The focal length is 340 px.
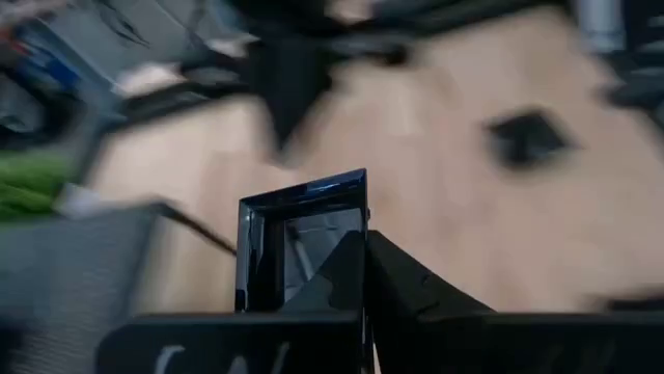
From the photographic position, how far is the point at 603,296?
0.247 metres

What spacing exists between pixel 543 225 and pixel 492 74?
0.200 metres

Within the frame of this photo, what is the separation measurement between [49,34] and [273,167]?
2.605 meters

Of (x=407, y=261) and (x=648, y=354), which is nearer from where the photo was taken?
(x=648, y=354)

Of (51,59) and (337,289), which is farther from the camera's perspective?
(51,59)

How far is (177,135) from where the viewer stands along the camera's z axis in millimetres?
529

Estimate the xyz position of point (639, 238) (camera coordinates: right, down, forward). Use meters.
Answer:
(0.237, 0.037, 0.259)

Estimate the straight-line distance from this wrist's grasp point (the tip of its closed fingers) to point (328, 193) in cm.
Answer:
2.9

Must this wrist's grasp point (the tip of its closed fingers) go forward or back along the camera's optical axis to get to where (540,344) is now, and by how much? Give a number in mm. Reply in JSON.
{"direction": "back", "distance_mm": 75}

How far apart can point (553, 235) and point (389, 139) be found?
7.47 inches

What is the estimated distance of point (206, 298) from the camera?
35.5 cm

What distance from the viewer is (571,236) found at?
0.275m

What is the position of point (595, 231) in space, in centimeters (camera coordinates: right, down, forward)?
(21.3, 3.3, 27.2)

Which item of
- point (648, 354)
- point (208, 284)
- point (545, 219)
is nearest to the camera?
point (648, 354)

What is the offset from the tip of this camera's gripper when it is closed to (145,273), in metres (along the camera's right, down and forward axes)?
(-0.137, 0.037, 0.115)

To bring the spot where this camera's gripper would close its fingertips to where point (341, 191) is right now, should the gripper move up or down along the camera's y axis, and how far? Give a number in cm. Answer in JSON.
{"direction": "up", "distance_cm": 1.9}

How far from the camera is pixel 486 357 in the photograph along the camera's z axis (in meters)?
0.036

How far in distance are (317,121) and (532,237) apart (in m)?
0.283

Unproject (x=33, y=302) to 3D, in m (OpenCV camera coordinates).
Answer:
(-0.213, 0.079, 0.236)

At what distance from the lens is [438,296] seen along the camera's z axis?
0.063 metres

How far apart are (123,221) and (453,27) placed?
1.490 feet

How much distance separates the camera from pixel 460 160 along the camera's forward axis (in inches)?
13.62

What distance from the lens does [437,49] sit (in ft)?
1.469

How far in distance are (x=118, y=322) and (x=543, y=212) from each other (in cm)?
33.3

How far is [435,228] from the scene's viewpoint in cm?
31.6

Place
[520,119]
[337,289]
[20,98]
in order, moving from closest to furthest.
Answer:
1. [337,289]
2. [520,119]
3. [20,98]

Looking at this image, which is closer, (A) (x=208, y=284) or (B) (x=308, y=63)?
(B) (x=308, y=63)
